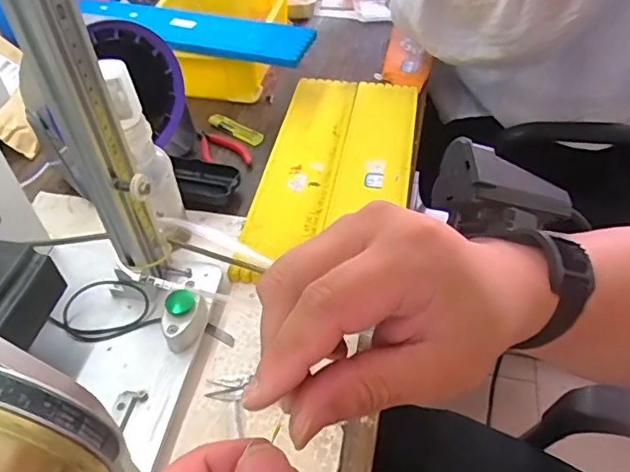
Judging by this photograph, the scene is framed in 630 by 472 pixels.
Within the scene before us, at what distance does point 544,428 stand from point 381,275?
41.7 cm

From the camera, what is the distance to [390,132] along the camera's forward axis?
2.141ft

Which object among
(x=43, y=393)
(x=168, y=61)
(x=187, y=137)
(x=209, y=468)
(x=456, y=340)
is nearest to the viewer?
(x=209, y=468)

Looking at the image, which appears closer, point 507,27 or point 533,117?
point 507,27

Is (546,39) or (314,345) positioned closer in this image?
(314,345)

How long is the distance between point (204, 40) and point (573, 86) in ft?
1.73

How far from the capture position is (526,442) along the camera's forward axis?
21.03 inches

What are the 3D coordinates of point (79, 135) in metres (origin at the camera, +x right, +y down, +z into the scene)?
(-0.155, -0.067, 0.352)

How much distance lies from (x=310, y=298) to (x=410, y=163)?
46.1 centimetres

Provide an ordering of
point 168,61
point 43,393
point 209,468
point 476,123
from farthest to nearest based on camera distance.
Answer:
point 476,123 > point 168,61 > point 43,393 > point 209,468

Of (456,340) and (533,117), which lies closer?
(456,340)

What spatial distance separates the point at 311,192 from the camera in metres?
0.58

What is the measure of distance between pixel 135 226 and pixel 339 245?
0.28 metres

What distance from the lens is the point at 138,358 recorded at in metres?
0.44

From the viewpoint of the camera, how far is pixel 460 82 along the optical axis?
33.73 inches

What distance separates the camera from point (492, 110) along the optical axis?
85.0 centimetres

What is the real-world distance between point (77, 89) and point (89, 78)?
14 millimetres

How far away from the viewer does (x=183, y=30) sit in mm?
683

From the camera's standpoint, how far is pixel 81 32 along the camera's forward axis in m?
0.33

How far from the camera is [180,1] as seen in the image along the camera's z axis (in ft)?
2.71

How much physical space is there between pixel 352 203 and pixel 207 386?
0.792ft

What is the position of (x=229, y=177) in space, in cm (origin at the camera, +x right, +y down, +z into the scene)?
(-9.6, -6.5, 59.7)

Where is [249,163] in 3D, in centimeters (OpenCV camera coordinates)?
(-7.7, -8.6, 62.7)
